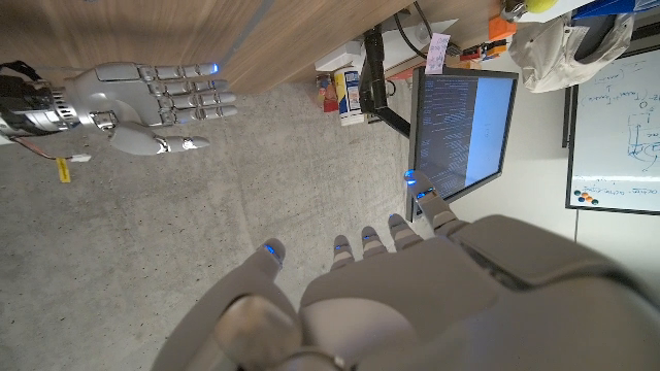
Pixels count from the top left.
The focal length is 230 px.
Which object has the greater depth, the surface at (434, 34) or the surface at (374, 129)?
The surface at (374, 129).
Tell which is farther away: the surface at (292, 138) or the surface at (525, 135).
The surface at (525, 135).
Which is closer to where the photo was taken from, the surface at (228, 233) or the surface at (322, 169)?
The surface at (228, 233).
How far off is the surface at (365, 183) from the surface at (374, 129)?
32.2 centimetres.
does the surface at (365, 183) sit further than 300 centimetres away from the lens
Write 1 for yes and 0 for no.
0
